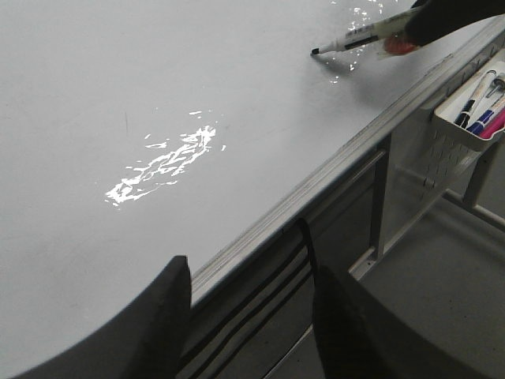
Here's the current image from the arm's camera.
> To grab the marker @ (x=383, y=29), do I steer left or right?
Right, that's it.
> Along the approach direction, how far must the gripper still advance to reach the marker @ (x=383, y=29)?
Something like 22.9 cm.
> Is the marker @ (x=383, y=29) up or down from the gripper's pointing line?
You'd move up.
